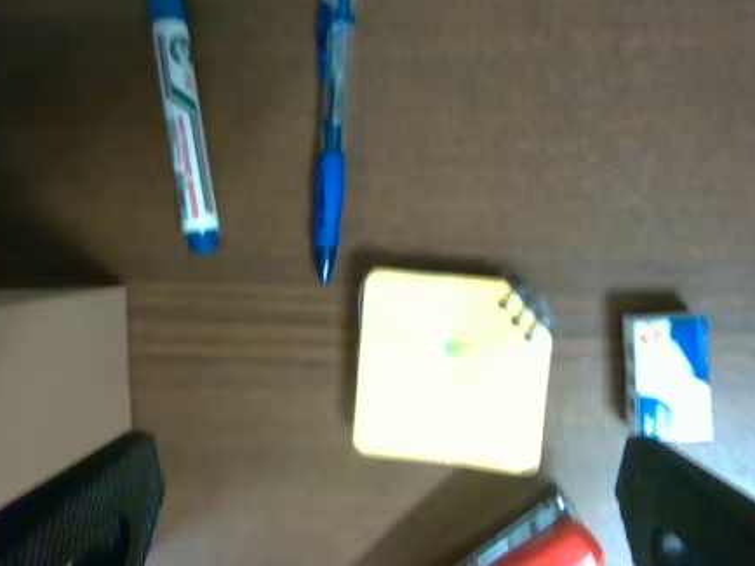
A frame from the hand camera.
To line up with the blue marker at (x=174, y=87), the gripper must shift left.
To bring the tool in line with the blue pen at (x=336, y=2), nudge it left.
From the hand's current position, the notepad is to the right.
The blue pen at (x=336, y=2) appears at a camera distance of 24.3 centimeters.
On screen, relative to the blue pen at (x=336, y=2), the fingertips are lower.
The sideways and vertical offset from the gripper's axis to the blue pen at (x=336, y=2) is 2.5 centimeters left and 6.8 centimeters up.
